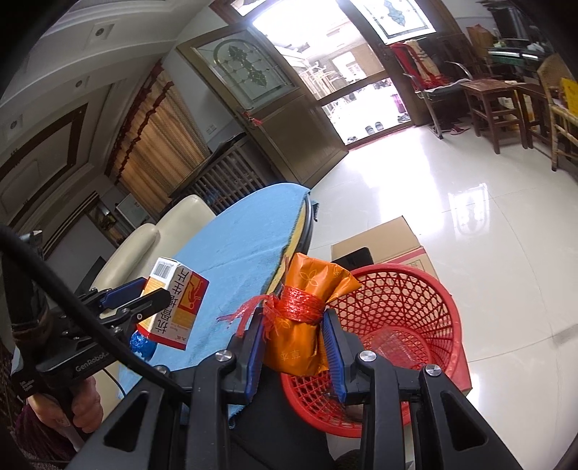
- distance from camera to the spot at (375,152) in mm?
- 2080 millimetres.
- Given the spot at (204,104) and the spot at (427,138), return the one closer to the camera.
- The spot at (427,138).
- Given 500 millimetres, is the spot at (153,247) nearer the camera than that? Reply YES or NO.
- NO.
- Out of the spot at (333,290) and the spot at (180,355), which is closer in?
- The spot at (333,290).
